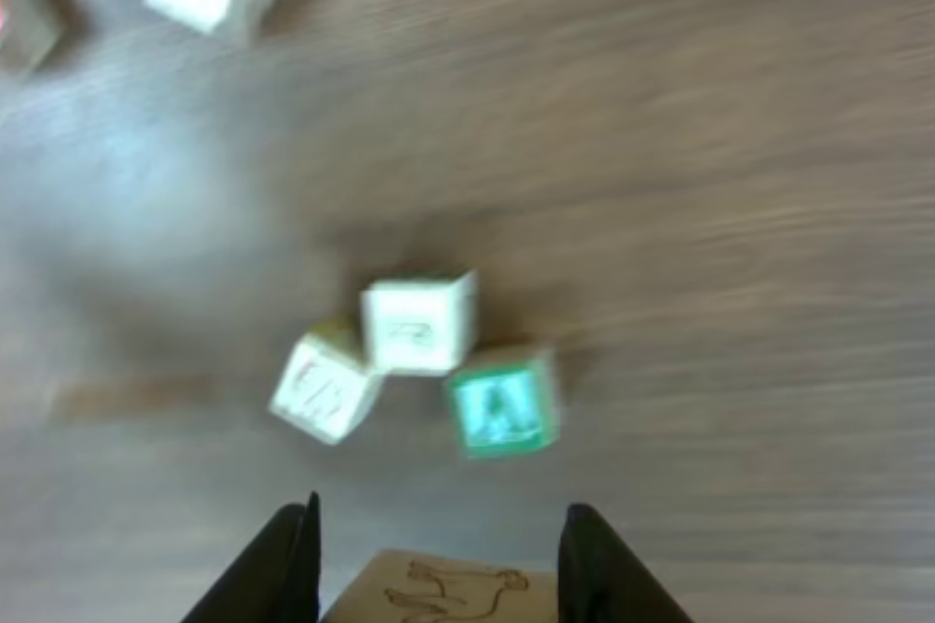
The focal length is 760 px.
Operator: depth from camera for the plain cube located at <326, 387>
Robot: Roughly 26.7 centimetres
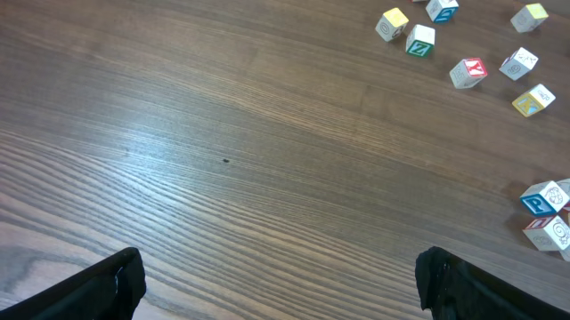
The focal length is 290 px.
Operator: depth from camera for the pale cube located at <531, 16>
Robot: Roughly 46.5 centimetres
